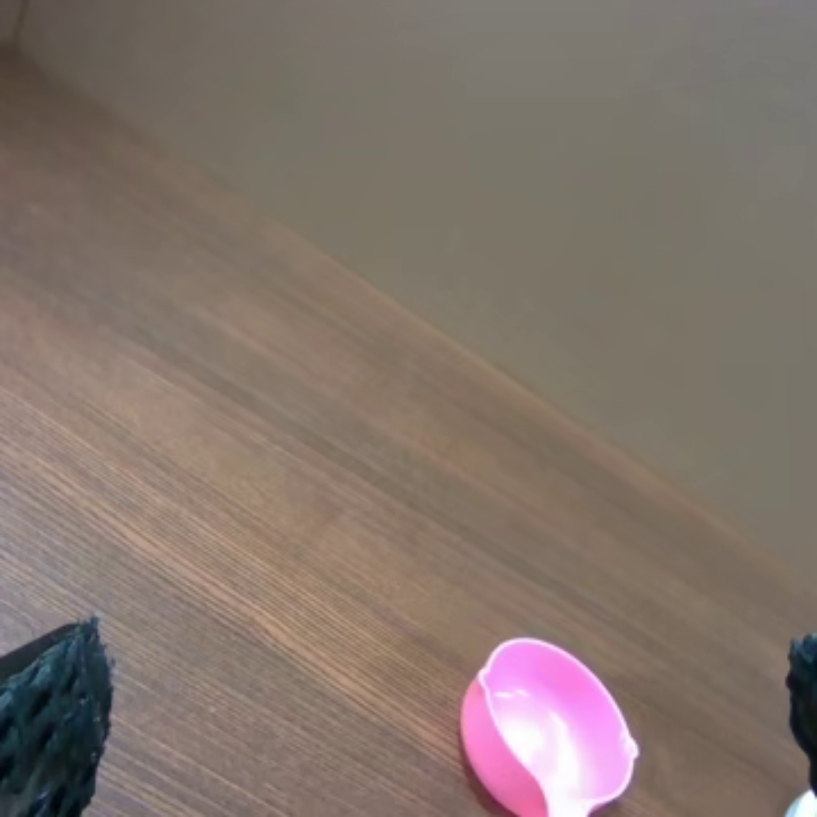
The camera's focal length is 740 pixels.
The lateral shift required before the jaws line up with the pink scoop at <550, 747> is 3 centimeters right.
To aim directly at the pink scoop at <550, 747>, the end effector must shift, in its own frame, down.
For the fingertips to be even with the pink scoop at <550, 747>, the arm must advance 15 centimeters.
